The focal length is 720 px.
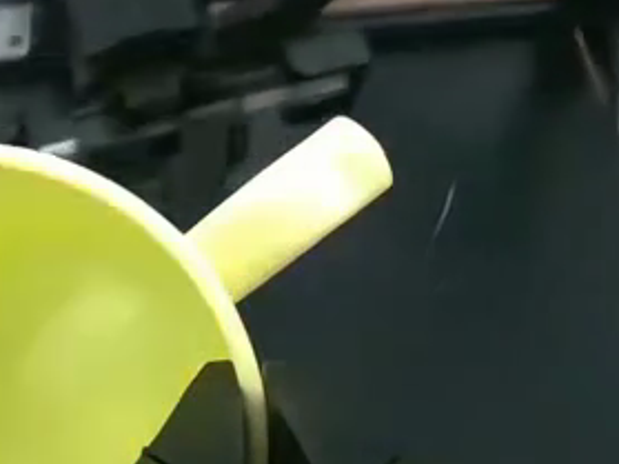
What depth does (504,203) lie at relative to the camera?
0.481m

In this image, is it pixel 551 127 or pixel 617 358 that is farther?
pixel 551 127

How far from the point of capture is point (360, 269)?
448mm

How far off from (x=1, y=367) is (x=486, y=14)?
1.607 ft

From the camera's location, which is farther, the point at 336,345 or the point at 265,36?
the point at 265,36

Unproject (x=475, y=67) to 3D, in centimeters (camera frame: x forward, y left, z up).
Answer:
(53.5, -11.3, 11.4)

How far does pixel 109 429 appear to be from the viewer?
0.137m

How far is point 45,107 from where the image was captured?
48.9 cm

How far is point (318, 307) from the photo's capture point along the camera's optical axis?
433 millimetres

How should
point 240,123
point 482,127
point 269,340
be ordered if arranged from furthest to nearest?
1. point 482,127
2. point 269,340
3. point 240,123

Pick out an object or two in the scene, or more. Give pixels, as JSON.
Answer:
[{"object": "handle", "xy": [296, 203]}]

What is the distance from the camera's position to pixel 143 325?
138 mm

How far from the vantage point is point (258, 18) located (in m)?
0.527

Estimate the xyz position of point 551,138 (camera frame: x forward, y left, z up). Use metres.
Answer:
(0.509, -0.155, 0.060)

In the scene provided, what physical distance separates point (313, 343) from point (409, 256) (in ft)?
0.272

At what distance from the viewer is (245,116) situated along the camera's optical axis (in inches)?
12.28

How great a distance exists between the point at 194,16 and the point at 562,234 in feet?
0.980

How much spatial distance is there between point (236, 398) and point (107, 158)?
22.5cm
